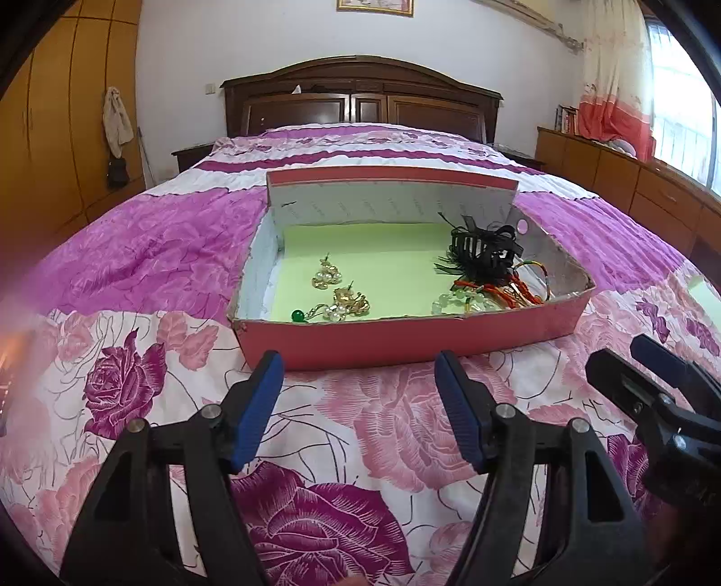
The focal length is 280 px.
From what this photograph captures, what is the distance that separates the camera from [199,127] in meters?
1.60

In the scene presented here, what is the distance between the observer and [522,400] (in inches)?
5.73

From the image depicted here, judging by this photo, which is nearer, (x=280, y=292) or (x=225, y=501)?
(x=225, y=501)

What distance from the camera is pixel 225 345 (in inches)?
6.87

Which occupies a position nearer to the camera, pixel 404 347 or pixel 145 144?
pixel 404 347

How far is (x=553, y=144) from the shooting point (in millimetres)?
1586

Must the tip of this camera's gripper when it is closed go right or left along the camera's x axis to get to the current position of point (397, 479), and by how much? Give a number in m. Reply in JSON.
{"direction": "right", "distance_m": 0.020}

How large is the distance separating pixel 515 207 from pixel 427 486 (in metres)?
0.29

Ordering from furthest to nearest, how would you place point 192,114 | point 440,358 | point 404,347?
point 192,114 > point 404,347 > point 440,358

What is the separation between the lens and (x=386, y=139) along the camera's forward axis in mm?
1148

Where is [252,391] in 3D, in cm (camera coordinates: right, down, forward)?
(-3.5, 3.5, 8.4)

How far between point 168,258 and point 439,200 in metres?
0.31

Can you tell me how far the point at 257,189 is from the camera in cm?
48.2

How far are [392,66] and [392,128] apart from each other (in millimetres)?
624

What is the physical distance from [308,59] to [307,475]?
7.040ft

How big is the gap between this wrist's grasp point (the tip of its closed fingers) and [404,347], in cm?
4.0

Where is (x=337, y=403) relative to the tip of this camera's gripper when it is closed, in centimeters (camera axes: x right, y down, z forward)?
(-1.1, 3.1, 1.7)

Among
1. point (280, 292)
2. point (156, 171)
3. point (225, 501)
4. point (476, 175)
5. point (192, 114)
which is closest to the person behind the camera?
point (225, 501)

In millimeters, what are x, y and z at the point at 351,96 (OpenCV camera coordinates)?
(-33, -1287, 1546)

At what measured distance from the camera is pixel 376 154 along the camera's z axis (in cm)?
83.4

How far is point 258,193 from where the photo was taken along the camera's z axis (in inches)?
16.42

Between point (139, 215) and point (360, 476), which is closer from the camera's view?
point (360, 476)

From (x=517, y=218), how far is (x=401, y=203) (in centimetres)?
13.9

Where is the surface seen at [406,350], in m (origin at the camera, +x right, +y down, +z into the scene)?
(0.030, 0.038, 0.162)

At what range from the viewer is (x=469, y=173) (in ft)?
0.83

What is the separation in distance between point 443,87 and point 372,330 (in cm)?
212.7

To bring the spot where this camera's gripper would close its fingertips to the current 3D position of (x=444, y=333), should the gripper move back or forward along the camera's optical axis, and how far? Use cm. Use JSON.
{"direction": "forward", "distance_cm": 2.4}
